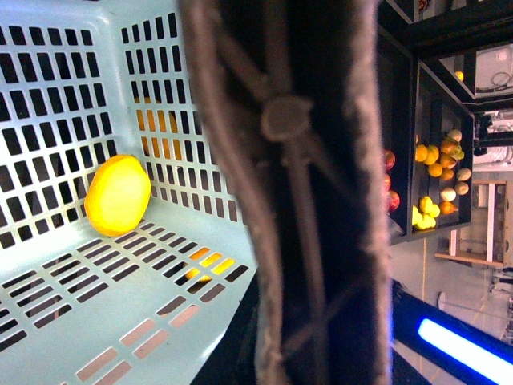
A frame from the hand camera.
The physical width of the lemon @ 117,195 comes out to 57 millimetres.
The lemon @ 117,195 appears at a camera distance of 298 millimetres.
